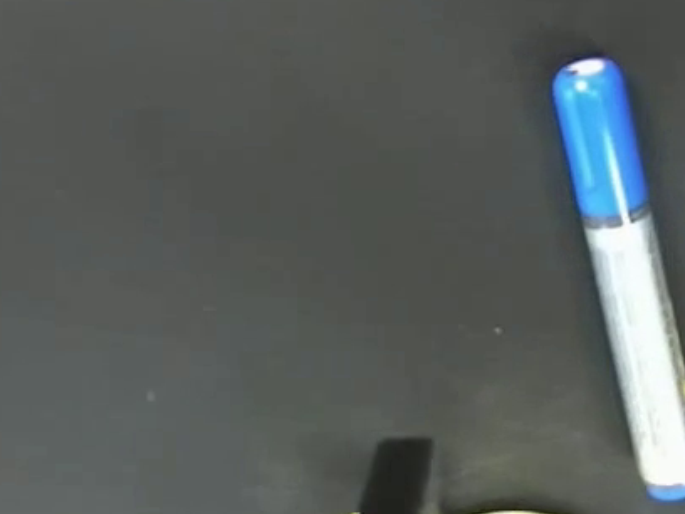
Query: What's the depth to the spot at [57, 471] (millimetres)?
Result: 412 mm
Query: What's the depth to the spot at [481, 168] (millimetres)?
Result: 329 mm
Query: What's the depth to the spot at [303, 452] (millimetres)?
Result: 387 mm
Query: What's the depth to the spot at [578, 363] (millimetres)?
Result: 350 mm
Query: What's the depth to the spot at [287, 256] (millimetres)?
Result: 355 mm
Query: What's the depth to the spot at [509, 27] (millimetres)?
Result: 309 mm
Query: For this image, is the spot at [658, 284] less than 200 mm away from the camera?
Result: No
